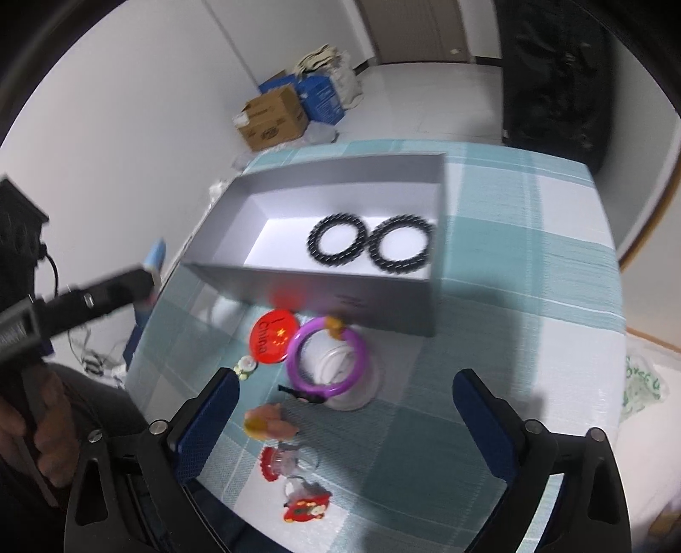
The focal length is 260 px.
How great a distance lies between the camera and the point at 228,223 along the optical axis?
21.1cm

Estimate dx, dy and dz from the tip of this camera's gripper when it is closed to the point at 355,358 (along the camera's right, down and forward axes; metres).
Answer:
(0.004, 0.003, 0.030)

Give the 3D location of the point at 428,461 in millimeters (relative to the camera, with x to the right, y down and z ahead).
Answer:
(44, 90, 116)

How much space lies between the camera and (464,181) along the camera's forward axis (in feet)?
0.67

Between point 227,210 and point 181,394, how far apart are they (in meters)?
0.17

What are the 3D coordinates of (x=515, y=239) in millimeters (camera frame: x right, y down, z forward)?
(123, -41, 161)

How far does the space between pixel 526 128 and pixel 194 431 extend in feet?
1.61

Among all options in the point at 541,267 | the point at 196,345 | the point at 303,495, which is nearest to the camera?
the point at 303,495

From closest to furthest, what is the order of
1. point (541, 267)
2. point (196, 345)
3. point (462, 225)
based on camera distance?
1. point (541, 267)
2. point (462, 225)
3. point (196, 345)

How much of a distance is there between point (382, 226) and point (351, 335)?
0.09m

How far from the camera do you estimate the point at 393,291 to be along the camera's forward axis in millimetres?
113

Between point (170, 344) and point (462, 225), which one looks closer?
point (462, 225)

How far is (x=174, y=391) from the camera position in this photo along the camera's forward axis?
0.628ft

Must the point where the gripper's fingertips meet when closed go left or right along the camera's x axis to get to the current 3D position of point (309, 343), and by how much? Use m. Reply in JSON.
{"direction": "left", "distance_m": 0.027}

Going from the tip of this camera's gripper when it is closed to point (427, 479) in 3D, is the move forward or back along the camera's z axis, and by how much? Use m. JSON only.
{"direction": "back", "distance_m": 0.018}

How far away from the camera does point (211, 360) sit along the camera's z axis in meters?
0.20

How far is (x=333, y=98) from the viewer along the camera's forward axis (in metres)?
1.09

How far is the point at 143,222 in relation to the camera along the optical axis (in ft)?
2.50

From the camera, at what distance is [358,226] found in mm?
205

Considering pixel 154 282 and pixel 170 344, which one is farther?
pixel 170 344

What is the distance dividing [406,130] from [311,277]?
1.17 meters

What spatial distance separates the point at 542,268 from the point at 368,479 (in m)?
0.17

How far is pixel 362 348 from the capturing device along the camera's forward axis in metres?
0.15

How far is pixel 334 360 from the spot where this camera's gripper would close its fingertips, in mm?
36

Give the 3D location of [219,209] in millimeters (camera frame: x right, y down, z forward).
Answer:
(-111, -74, 199)

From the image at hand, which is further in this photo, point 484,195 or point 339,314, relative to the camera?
point 484,195
